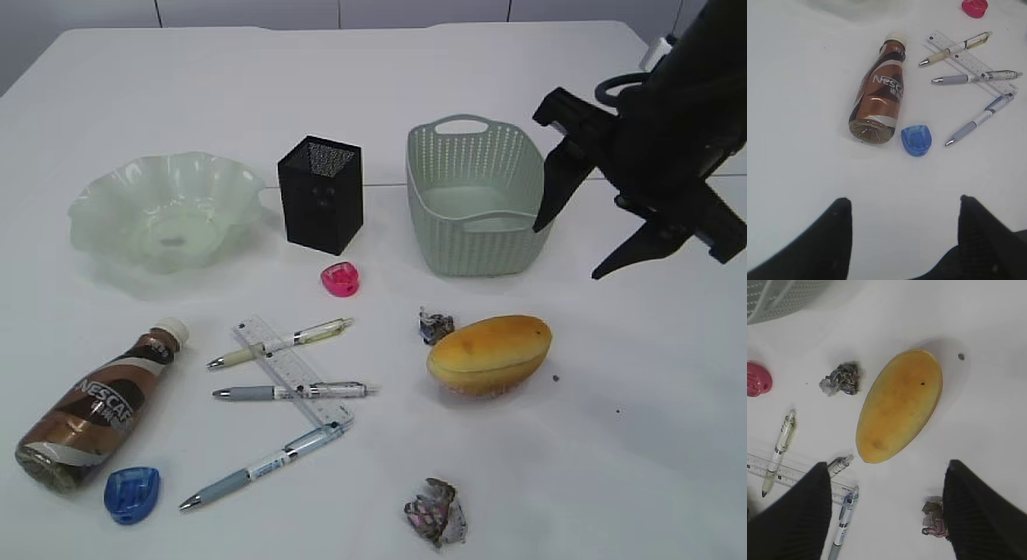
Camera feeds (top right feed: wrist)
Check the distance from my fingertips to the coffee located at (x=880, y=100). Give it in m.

Around 0.258 metres

